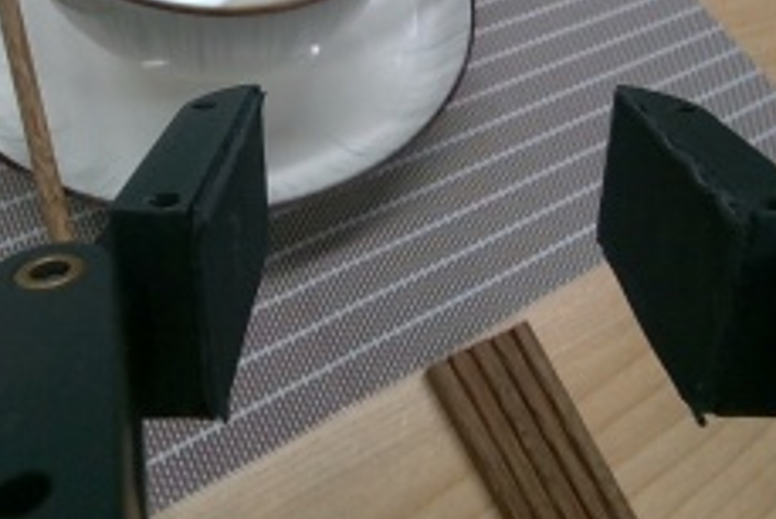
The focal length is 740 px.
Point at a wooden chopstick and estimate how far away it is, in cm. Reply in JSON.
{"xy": [547, 473], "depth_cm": 20.7}
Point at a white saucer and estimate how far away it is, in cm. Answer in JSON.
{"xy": [357, 96], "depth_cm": 25.5}
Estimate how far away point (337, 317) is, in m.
0.223
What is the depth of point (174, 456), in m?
0.196
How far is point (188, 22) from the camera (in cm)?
18.2
